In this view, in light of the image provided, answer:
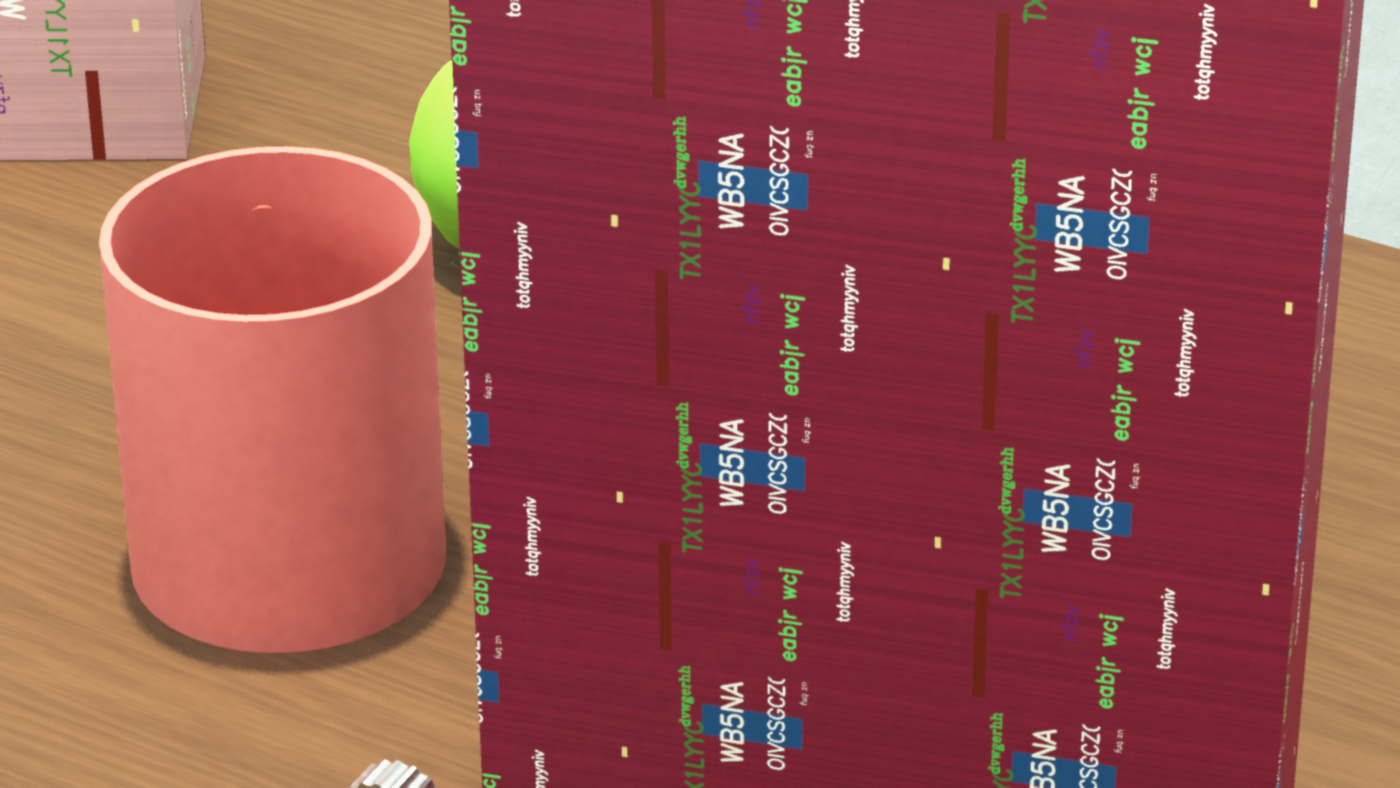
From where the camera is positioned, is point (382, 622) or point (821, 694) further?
point (382, 622)

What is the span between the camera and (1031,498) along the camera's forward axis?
1.055m

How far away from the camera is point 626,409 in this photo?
3.511 ft

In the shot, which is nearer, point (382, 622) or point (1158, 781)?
point (1158, 781)

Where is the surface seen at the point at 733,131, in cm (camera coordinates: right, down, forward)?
(0.8, -6.0, 101.9)

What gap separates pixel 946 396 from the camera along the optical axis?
1.045 metres

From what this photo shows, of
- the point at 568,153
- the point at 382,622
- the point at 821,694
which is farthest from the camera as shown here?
the point at 382,622

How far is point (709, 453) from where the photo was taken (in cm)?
107.1

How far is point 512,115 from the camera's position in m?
1.032

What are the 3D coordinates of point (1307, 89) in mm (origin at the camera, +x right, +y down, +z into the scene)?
(134, -67, 976)

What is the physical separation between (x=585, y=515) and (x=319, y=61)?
479 mm

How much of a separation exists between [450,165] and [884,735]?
341 mm

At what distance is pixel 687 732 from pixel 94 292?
1.205 ft

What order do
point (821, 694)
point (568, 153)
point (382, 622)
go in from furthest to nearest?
point (382, 622) > point (821, 694) > point (568, 153)

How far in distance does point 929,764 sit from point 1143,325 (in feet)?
0.479

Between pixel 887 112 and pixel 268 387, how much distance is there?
262mm

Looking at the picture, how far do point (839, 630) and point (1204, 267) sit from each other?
0.145 m

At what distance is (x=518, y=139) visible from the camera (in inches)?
40.75

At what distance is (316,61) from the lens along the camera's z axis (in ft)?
5.036

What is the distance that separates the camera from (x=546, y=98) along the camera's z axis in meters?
1.027

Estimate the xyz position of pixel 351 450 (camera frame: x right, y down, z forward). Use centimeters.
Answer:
(-9.6, 1.6, 122.4)

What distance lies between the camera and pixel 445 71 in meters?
1.400
